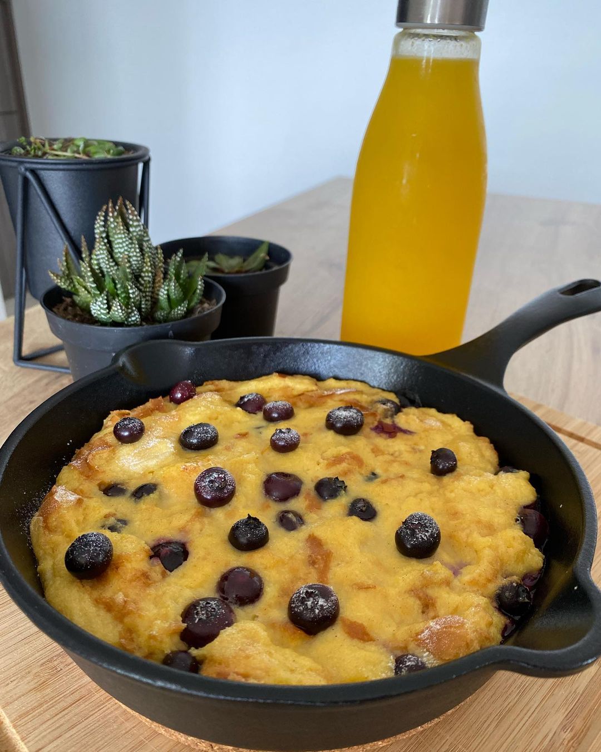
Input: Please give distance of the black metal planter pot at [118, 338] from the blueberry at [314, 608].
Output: roughly 16.5 cm
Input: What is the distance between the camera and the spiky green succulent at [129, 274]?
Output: roughly 41.3 cm
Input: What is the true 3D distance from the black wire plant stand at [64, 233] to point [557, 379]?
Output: roughly 27.9 cm
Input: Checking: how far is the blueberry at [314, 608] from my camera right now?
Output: roughly 29.2 cm
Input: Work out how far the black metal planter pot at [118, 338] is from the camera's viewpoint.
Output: roughly 39.7 cm
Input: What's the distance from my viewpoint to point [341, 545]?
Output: roughly 32.1 cm
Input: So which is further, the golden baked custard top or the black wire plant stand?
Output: the black wire plant stand
